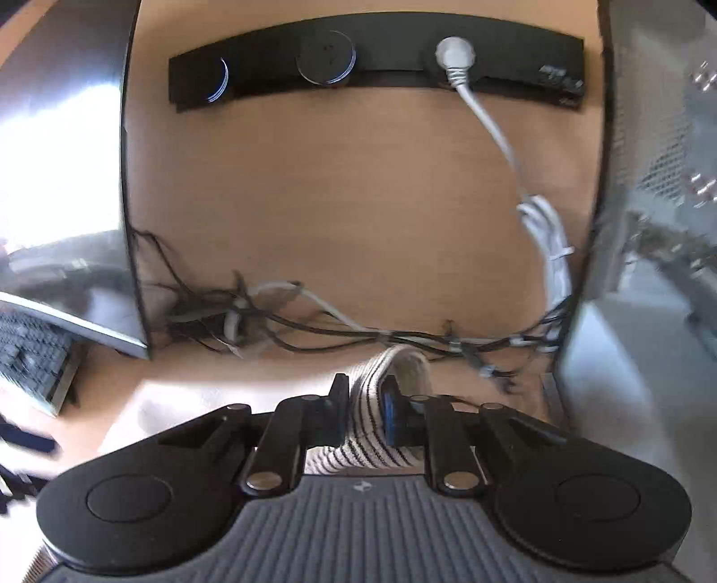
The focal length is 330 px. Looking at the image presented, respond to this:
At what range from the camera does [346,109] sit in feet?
0.956

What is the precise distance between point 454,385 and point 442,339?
5.8 cm

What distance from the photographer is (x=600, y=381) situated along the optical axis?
0.693 feet

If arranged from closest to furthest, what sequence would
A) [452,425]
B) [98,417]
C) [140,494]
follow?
[140,494] → [452,425] → [98,417]

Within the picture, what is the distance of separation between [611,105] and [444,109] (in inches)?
6.19

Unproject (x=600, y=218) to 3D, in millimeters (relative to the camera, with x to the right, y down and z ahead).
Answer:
(192, -73, 216)

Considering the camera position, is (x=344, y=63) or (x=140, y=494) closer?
(x=140, y=494)

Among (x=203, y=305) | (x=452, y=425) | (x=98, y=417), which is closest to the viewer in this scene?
(x=452, y=425)

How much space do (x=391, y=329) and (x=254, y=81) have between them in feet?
1.049

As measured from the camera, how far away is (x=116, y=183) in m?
0.186

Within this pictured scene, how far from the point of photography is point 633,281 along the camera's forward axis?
0.234 m

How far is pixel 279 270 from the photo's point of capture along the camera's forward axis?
1.284 feet

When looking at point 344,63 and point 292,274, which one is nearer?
point 344,63

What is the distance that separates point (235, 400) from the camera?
0.316 metres

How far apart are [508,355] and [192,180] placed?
428mm

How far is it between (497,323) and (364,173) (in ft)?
0.716

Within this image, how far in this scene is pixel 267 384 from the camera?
1.112 ft

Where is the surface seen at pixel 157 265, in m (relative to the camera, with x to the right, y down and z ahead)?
(-0.315, -0.067, 0.440)

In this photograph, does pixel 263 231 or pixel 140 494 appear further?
pixel 263 231

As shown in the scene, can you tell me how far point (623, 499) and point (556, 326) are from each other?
1.033 ft

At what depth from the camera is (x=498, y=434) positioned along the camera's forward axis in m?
0.071

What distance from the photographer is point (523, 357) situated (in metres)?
0.334

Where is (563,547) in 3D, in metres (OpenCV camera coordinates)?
(0.032, 0.038, 0.037)
